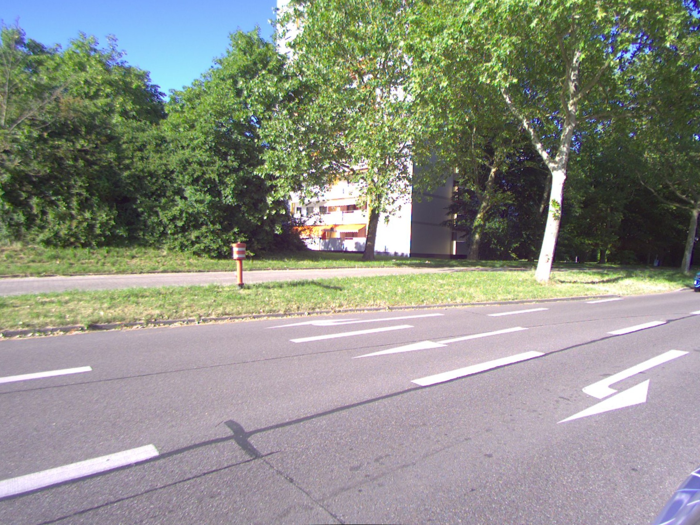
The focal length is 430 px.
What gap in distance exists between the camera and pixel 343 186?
4944 cm

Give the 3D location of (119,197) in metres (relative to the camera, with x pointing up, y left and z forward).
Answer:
(3.00, 11.11, 21.11)

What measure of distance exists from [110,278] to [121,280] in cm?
79

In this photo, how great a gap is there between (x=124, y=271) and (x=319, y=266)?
785 cm

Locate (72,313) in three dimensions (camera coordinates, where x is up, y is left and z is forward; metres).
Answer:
(-0.94, 5.33, 8.45)

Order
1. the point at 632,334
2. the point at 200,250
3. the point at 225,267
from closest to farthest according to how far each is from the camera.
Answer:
the point at 632,334, the point at 225,267, the point at 200,250

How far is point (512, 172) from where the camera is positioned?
126 ft

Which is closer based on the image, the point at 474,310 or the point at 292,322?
the point at 292,322

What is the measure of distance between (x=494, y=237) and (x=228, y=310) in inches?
1132

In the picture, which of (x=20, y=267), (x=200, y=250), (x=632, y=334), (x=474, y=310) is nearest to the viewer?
(x=632, y=334)

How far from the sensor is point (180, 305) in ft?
31.8

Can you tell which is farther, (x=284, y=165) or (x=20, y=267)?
(x=284, y=165)

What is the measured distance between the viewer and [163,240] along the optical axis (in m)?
18.1

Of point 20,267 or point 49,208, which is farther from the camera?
point 49,208

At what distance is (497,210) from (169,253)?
29308 mm

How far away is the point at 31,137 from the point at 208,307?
10.5 metres

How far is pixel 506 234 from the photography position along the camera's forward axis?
34.3 m

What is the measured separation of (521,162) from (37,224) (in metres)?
32.2

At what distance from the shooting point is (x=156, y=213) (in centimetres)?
1822

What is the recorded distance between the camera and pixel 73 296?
9.64 meters

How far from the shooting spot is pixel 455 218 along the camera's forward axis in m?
37.9

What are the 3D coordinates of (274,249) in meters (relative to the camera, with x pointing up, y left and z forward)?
(0.64, 3.74, 21.75)

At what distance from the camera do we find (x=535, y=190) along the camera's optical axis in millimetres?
39881
